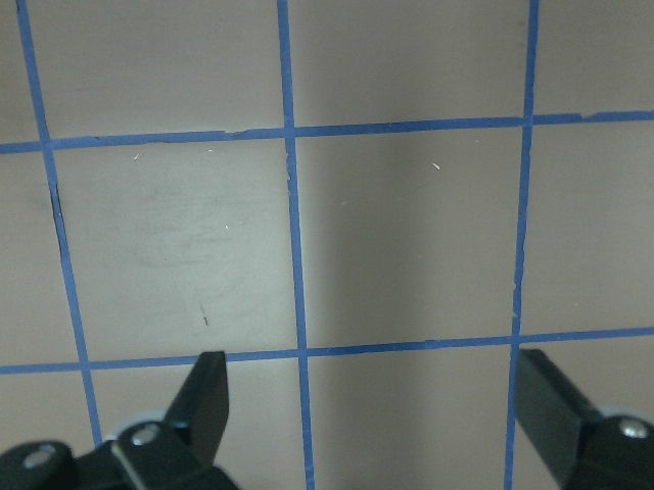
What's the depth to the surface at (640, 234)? I'd say 51.3 cm.
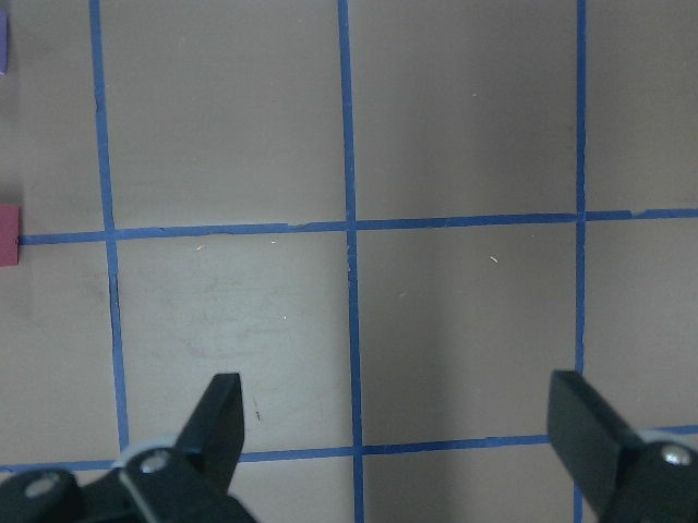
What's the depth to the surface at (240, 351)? I'd say 52.3 cm.
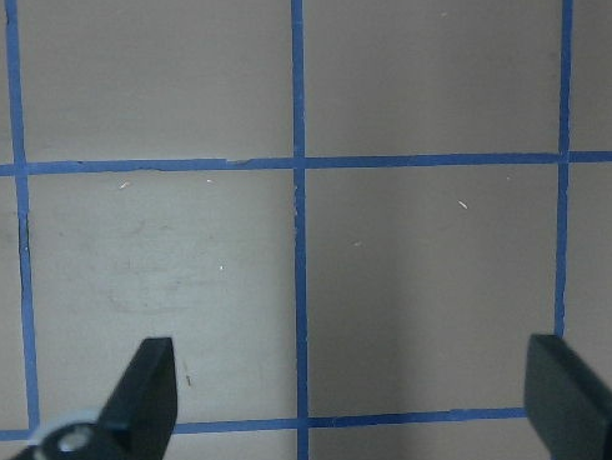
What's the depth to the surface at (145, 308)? I'd say 52.2 cm.
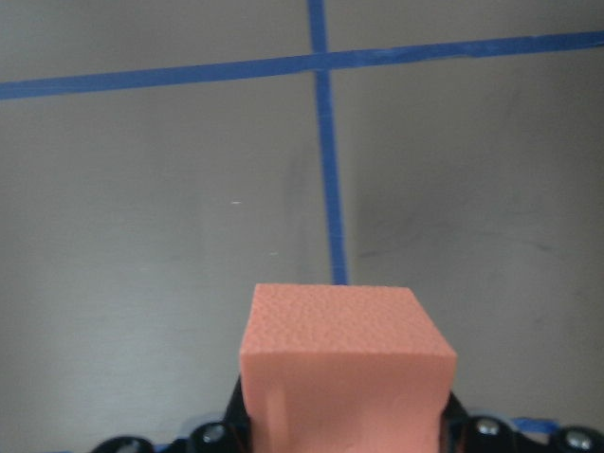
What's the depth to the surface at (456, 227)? I'd say 27.3 cm.
